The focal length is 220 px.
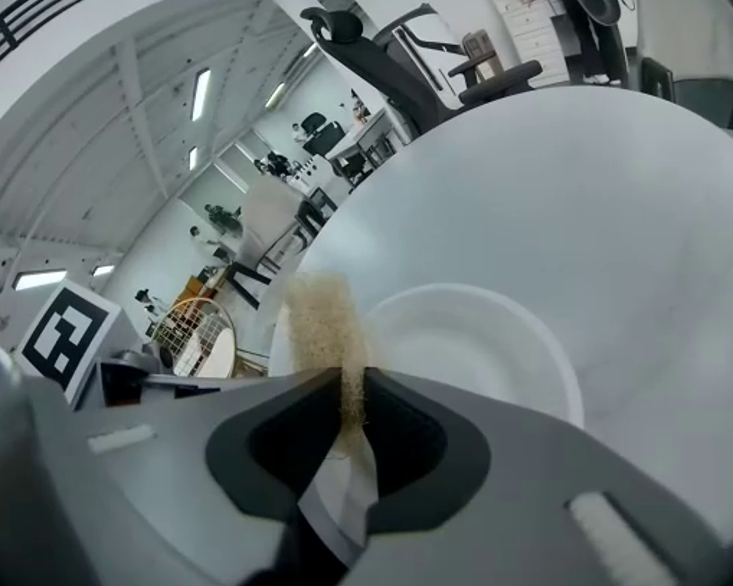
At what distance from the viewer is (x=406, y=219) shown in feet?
0.725

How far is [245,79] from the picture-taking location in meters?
2.399

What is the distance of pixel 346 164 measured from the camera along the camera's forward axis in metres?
2.172

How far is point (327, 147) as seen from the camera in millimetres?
2044

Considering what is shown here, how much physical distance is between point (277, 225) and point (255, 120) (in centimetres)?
502.2

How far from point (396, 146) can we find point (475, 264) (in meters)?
2.493

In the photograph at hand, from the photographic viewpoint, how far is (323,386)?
0.092 metres

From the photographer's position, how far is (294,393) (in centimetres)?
8.0

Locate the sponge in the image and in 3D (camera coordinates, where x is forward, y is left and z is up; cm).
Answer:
(321, 321), at (12.0, 2.5, -1.6)

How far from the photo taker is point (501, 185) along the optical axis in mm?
160

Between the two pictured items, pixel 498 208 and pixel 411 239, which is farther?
pixel 411 239

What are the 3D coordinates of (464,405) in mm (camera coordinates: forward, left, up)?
(72, -35, -41)

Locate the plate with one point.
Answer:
(473,343)

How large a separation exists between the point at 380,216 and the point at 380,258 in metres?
0.071

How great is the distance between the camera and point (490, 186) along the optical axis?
6.60 inches

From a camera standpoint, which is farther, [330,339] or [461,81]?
[461,81]

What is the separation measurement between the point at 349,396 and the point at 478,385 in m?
0.071

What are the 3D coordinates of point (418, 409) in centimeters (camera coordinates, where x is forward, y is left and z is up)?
(7.2, -1.8, -4.1)

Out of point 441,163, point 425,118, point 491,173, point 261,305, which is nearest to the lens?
point 491,173
